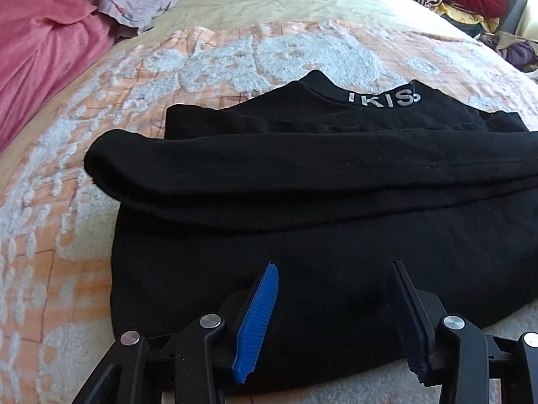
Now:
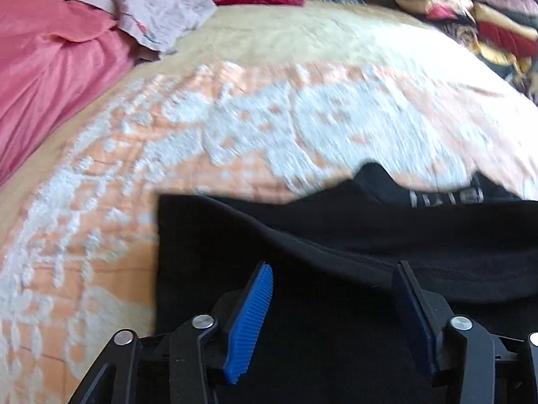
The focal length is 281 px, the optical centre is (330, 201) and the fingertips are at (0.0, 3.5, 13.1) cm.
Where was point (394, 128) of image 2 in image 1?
[343, 59]
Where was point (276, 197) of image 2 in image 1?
[236, 102]
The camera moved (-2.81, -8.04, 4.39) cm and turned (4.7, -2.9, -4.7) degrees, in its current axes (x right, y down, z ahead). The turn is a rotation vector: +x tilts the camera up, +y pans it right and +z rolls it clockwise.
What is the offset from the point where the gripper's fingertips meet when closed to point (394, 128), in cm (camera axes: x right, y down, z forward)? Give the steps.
In image 1: (343, 59)
Lens distortion: too large to triangulate
Estimated depth ≈ 34.6 cm
Right of the camera ≈ 8.3 cm
Down from the camera ≈ -9.4 cm
Offset = (right, down, depth) - fingertips = (8.3, -9.4, 34.6) - (0.0, 3.5, 13.1) = (8.3, -12.9, 21.5) cm
Would closing now pinch that exact spot? no
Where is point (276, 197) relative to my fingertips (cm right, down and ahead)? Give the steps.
In image 1: (236, 102)
Lens distortion: too large to triangulate
Estimated depth ≈ 23.3 cm
Right of the camera = (x - centre x) × depth / focal length = (276 - 330) × 23.3 / 281 = -4.5 cm
Down from the camera = (y - centre y) × depth / focal length = (197 - 201) × 23.3 / 281 = -0.3 cm
Offset = (right, down, depth) - fingertips = (-4.5, -0.3, 23.3) - (0.0, 3.5, 13.1) = (-4.5, -3.8, 10.2) cm
Would closing now pinch that exact spot? no
